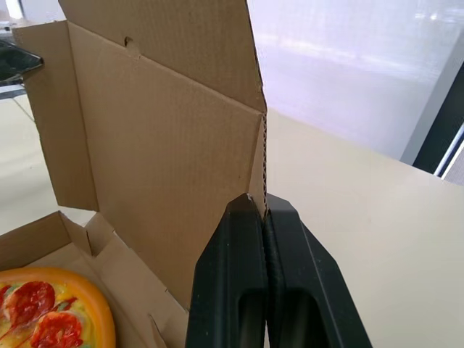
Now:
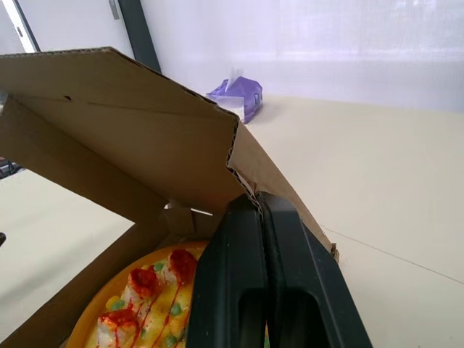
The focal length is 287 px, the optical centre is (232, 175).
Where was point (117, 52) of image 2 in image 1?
moved
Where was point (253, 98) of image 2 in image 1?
hidden
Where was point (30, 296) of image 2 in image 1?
out of view
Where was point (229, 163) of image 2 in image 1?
moved
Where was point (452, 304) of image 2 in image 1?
out of view
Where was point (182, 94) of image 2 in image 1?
on the gripper
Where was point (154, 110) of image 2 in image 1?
on the gripper
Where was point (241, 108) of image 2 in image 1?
hidden
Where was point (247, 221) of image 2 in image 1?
on the gripper
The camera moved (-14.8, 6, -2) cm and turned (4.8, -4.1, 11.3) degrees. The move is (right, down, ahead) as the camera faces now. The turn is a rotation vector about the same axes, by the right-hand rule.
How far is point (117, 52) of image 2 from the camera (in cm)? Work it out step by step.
In image 1: it moved, so can't triangulate
Depth: about 7.1 cm
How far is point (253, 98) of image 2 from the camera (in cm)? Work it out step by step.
In image 1: hidden, so can't triangulate
Depth: about 60.4 cm
